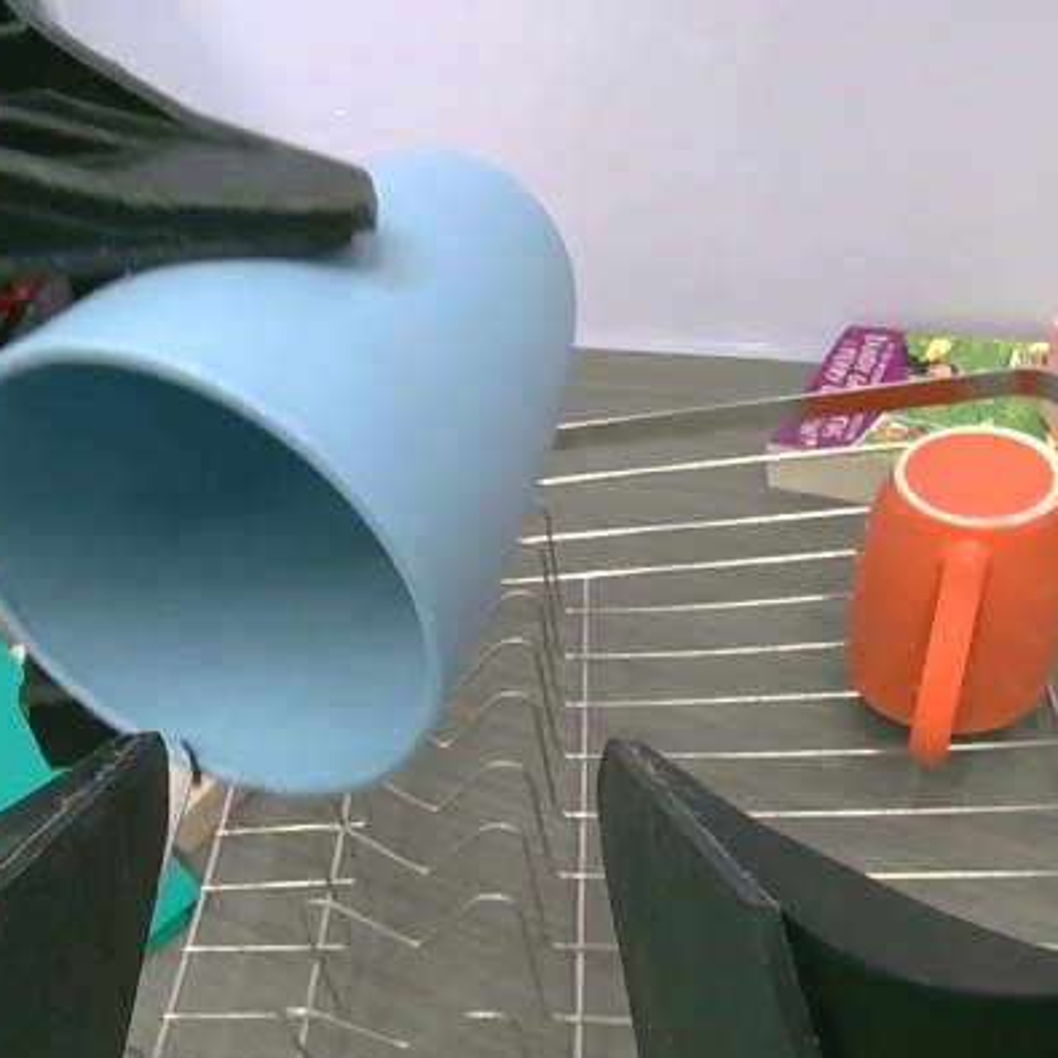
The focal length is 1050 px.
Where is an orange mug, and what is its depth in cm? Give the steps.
Location: (968, 555)
Endpoints: (934, 761), (989, 428)
Span in the image = √((989 − 934)² + (761 − 428)²) = 338 px
Real span ≈ 12.9 cm
Depth = focal length × real span / span in the image = 1050 × 12.9 / 338 = 40.1 cm
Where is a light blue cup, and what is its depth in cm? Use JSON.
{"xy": [242, 488], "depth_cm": 19.2}
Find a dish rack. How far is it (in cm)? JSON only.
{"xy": [397, 962], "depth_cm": 45.6}
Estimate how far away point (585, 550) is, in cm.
60.1
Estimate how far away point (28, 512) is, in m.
0.15
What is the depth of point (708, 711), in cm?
50.0
